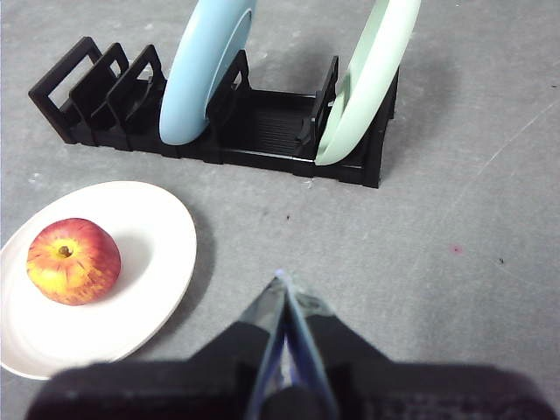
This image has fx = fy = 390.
Question: will need to grip the apple near x=73, y=261, how wide is it
[mm] Use a full sentence.
Answer: Edge to edge, the apple near x=73, y=261 spans 75 mm.

